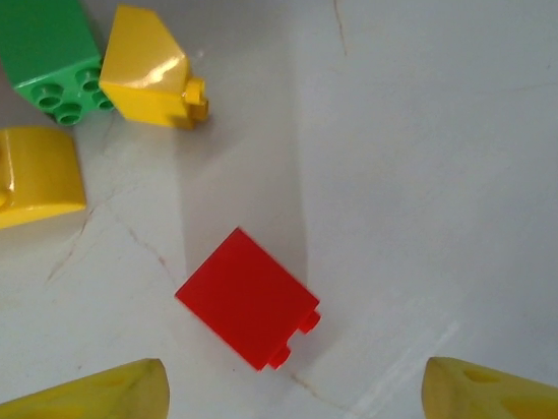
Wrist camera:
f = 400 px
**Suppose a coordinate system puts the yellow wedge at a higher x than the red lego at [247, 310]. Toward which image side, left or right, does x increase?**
Left

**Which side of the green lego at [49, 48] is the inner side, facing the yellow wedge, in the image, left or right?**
Right

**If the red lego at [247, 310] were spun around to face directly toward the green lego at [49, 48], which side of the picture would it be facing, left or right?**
Left

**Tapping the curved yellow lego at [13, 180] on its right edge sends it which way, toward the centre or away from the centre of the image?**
Away from the centre

